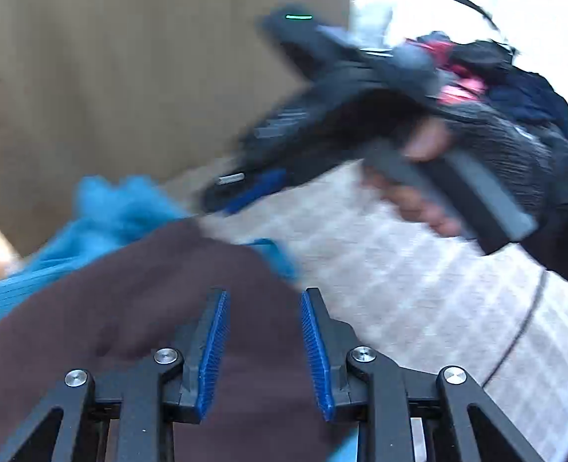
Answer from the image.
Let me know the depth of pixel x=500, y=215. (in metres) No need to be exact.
0.10

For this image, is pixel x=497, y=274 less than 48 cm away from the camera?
Yes

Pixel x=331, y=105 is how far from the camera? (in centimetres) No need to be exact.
12

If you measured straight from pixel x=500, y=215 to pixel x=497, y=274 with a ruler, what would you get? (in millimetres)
241

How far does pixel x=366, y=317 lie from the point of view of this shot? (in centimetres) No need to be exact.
24

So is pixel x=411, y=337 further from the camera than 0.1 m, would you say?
Yes

